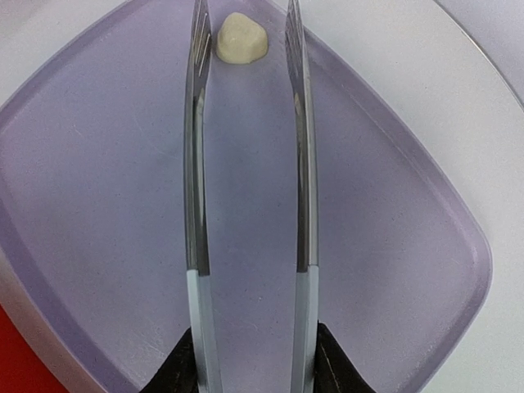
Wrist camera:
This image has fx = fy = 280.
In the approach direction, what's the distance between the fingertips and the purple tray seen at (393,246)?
5.6 centimeters
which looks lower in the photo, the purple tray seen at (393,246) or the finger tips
the finger tips
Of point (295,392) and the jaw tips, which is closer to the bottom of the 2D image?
point (295,392)
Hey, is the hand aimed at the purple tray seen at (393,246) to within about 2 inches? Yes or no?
no
